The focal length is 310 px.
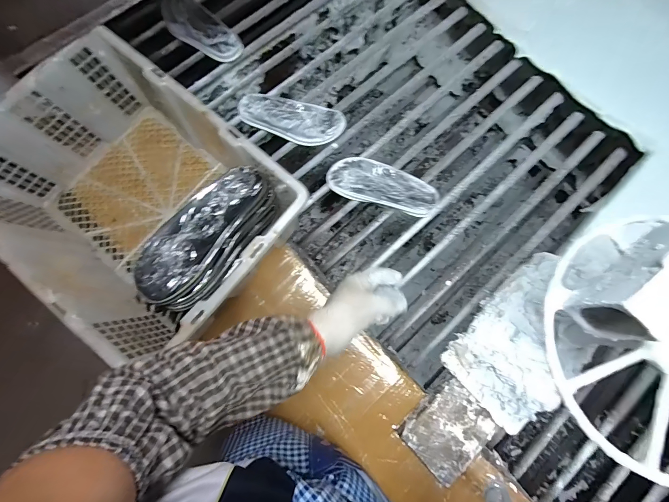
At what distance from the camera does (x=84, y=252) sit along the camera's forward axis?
58.1 centimetres

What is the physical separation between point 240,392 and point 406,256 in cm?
77.1

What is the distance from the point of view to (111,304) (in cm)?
50.6

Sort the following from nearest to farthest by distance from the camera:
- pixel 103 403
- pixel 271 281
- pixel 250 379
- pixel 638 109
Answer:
pixel 103 403 → pixel 250 379 → pixel 271 281 → pixel 638 109

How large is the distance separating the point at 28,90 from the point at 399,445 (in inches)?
33.91

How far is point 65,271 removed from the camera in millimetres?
491

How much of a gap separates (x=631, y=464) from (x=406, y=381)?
0.308 metres

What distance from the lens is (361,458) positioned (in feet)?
1.748

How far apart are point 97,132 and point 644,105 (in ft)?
4.048

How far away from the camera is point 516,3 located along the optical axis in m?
0.829

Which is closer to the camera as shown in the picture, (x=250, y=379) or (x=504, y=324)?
(x=250, y=379)

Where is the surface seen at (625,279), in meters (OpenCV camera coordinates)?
(0.280, 0.027, 0.300)

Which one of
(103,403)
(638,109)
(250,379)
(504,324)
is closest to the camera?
(103,403)

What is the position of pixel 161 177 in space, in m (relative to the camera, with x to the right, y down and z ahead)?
(-0.351, -0.150, 0.635)

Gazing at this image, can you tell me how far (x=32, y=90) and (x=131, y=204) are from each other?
224mm

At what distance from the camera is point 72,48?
515 millimetres

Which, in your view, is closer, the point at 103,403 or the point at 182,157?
the point at 103,403

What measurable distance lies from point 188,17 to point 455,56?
0.841 metres

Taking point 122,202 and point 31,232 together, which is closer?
point 31,232

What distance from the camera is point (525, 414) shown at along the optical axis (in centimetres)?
50.4

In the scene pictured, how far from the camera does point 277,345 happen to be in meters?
0.371

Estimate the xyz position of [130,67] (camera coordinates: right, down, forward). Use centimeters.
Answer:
(-37.9, -34.0, 58.0)

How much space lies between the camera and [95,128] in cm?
61.5
